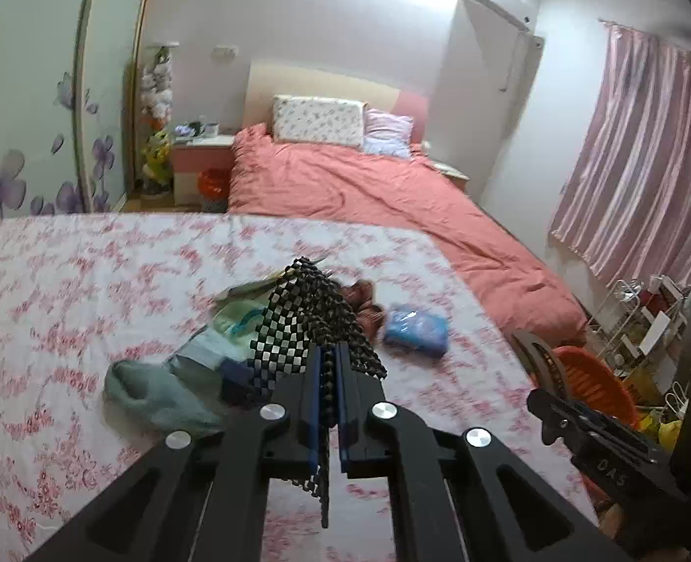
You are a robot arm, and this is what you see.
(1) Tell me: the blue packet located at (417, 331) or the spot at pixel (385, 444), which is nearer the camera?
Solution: spot at pixel (385, 444)
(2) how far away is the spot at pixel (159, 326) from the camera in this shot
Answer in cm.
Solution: 26.1
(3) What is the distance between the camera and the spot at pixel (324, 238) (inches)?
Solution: 18.4
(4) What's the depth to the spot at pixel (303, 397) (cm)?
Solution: 8.3
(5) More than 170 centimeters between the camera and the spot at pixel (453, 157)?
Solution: Yes
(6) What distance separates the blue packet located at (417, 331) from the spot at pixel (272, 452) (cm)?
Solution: 27.2
